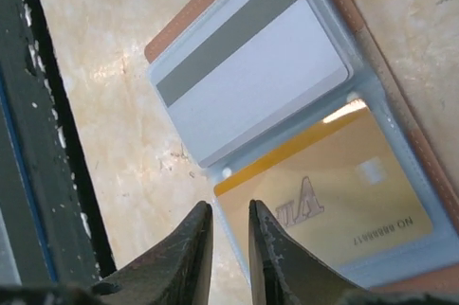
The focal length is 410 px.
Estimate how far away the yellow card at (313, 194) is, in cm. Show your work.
Physical size ≈ 5.3 cm
Edge pixels: (285, 143), (350, 261)
Size in pixels = √((350 − 285)² + (261 − 143)²) = 135 px
Distance = focal length × physical size ÷ size in pixels = 410 × 5.3 ÷ 135 = 16.1 cm
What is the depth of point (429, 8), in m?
0.142
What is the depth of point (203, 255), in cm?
10.0
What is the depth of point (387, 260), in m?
0.151
